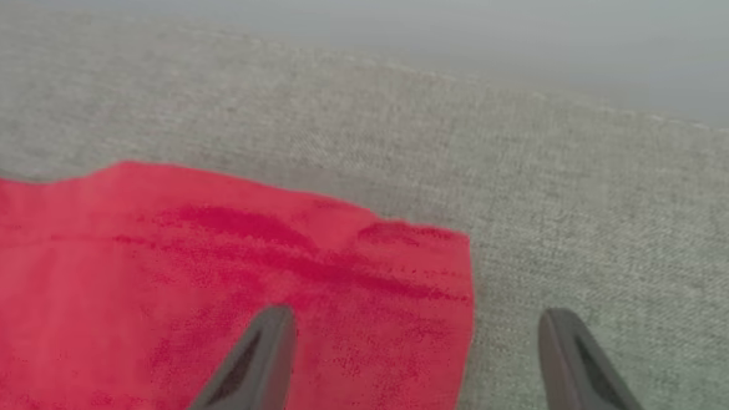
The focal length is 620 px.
Order the spot at pixel (656,11) and the spot at pixel (698,393) by distance to the camera: which is closest? Answer: the spot at pixel (698,393)
How far away does the spot at pixel (582,10) sit from the point where this was shot? Answer: 259 mm
closer one? the spot at pixel (713,406) / the spot at pixel (724,11) Answer: the spot at pixel (713,406)
how far apart the spot at pixel (724,11) and the spot at pixel (393,33) Answer: 144 mm
Guess how far the spot at pixel (393,33) is from the lens. Answer: 299 mm
